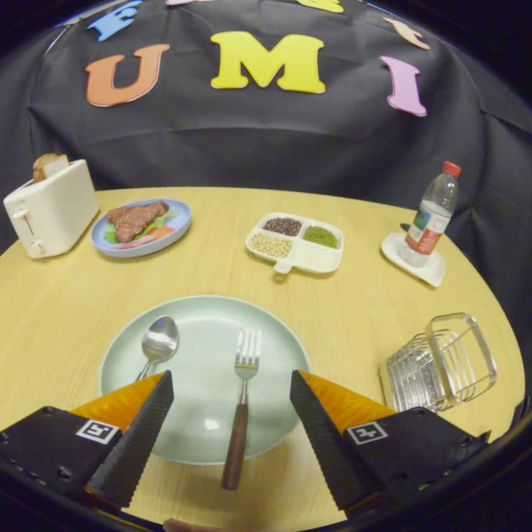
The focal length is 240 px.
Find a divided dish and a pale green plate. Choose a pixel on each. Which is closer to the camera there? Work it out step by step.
Divided dish: pixel (295, 241), depth ≈ 38.2 cm
Pale green plate: pixel (205, 325), depth ≈ 25.8 cm
Compare the depths: 25.8 < 38.2
Answer: pale green plate
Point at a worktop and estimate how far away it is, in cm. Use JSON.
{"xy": [41, 325], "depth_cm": 23.6}
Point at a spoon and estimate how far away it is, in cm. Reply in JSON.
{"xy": [157, 346], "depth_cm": 22.4}
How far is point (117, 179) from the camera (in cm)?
71.6
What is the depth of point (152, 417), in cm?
9.2
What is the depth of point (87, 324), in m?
0.252
